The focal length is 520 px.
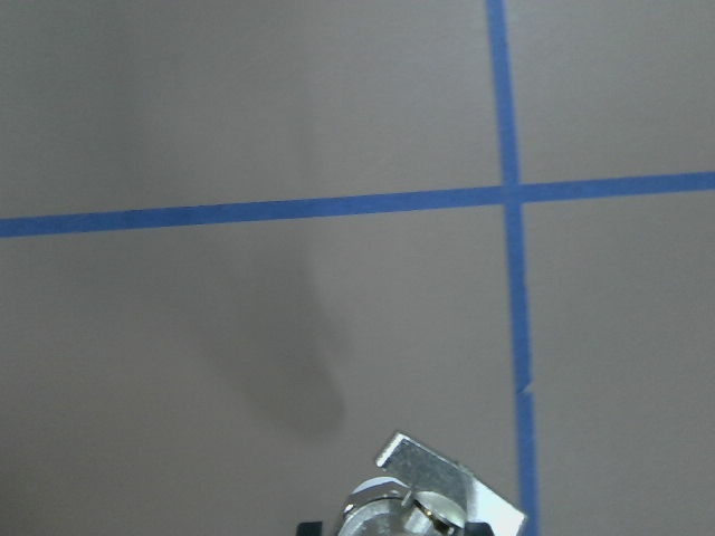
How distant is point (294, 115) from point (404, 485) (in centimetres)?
19.3

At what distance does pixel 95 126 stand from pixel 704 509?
15.23 inches

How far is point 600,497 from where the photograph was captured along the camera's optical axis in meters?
0.28

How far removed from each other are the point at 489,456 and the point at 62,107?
0.30m

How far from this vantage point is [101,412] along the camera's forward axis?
0.27 m

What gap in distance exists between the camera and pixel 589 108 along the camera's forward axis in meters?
0.28

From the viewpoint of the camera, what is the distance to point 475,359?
0.28 meters

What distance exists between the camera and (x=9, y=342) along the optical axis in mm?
275

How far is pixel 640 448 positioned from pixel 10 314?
344mm

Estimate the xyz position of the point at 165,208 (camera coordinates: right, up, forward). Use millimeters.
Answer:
(-103, 33, 277)

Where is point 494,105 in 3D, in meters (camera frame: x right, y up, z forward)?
(0.074, 0.089, 0.281)

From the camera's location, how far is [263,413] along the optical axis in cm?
27.5

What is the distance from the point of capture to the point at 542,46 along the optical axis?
0.927ft

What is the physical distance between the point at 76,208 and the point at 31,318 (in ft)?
0.21

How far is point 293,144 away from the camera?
0.28 meters

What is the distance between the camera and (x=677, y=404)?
0.28 metres

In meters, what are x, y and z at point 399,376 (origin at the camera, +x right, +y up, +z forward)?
(0.022, -0.057, 0.276)

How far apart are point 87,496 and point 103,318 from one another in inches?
3.70
